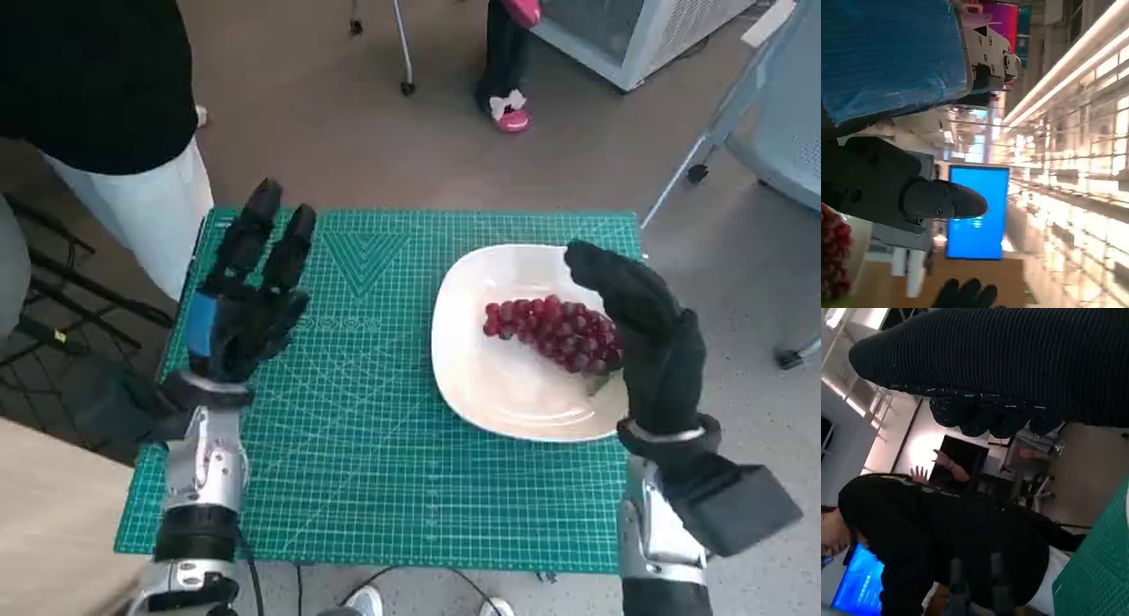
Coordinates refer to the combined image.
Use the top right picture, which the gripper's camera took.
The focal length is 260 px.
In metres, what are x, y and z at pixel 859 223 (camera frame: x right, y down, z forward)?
(-0.199, 0.119, 0.443)

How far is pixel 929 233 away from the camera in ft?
3.928

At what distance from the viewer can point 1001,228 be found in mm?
1510

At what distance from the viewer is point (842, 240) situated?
1.221ft

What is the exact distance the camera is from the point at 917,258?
1305mm

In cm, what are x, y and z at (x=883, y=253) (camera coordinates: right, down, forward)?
(-48.9, 53.2, 138.4)

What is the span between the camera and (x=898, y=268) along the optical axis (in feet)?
4.140

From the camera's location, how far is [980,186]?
1.504 meters

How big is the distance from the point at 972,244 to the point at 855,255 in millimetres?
1139

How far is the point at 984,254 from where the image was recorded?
1506 mm

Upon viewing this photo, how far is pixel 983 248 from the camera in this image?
150.5cm

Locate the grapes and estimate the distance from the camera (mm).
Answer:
(824, 248), 354 mm
